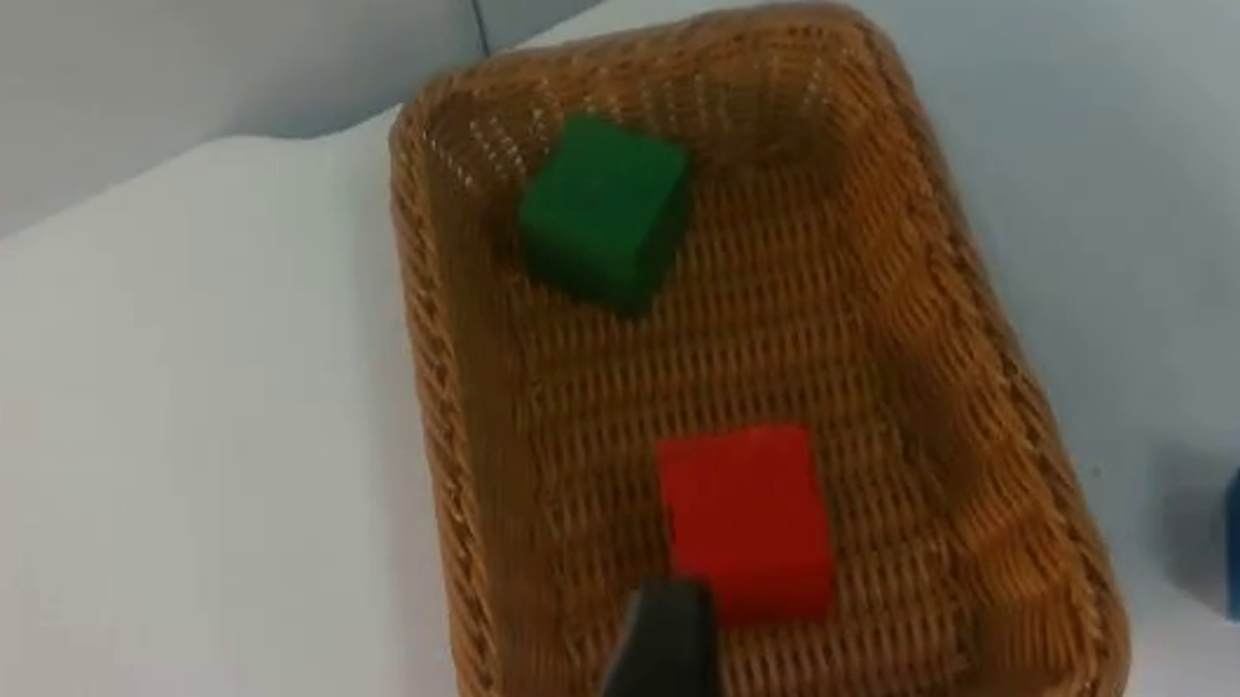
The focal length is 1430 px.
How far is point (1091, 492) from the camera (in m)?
0.51
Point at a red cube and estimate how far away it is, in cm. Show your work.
Position in the image: (749, 527)
Edge pixels: (735, 434), (760, 617)
Span in pixels = sqrt((760 - 735)^2 + (617 - 434)^2) = 185 px
Physical span ≈ 6.0 cm
Depth = focal length * physical span / span in pixels = 1430 * 6.0 / 185 = 46.4 cm
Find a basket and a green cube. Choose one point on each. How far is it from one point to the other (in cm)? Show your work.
Basket: at (827, 305), depth ≈ 54.8 cm
Green cube: at (604, 216), depth ≈ 51.5 cm
Offset in the image plane ≈ 9.1 cm
Depth offset = 54.8 - 51.5 = 3.3 cm
Total distance = sqrt(offset in the image plane^2 + depth offset^2) = sqrt(9.1^2 + 3.3^2) = 9.7 cm
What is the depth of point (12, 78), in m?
0.55
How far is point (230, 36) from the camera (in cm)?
59.2
